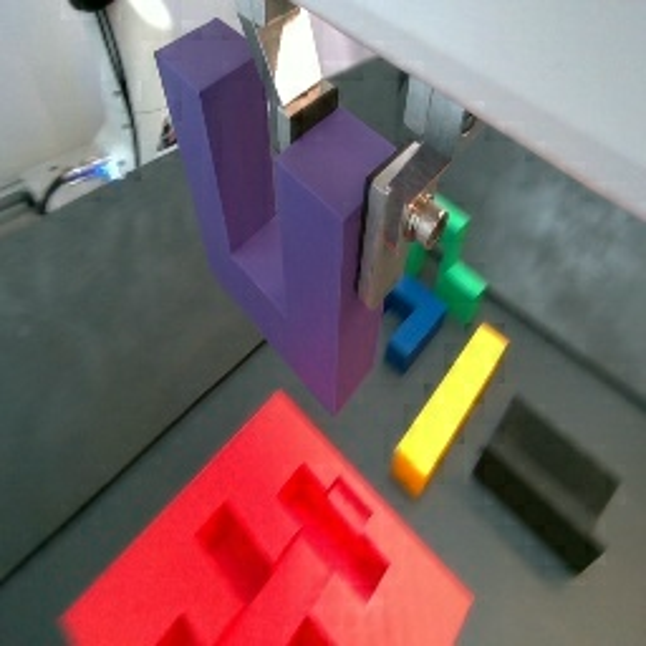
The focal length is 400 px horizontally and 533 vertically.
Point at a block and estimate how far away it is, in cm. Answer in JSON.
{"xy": [417, 455], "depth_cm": 41.0}
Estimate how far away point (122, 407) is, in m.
0.415
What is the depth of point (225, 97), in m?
0.151
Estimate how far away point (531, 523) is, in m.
0.409
